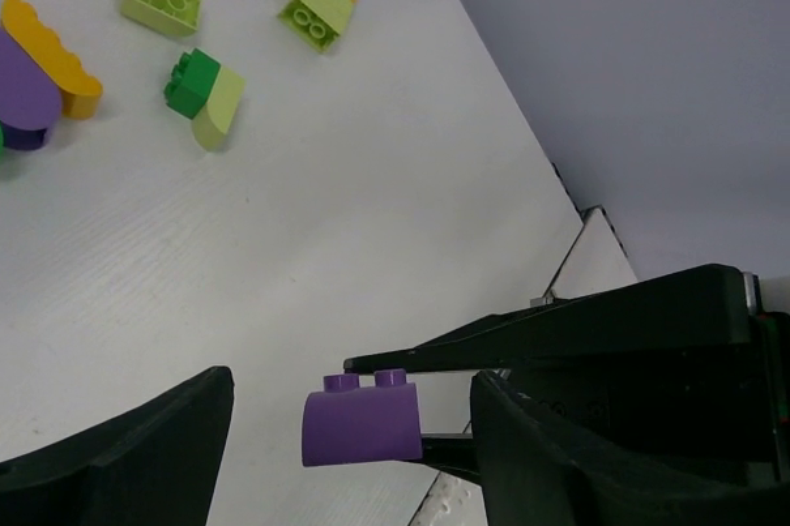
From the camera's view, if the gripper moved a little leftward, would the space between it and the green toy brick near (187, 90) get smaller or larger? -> smaller
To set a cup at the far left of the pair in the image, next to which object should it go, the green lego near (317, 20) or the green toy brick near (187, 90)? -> the green toy brick
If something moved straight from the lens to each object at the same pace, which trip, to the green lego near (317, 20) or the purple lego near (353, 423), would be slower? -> the green lego
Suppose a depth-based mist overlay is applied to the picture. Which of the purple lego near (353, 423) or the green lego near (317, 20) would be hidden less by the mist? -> the purple lego
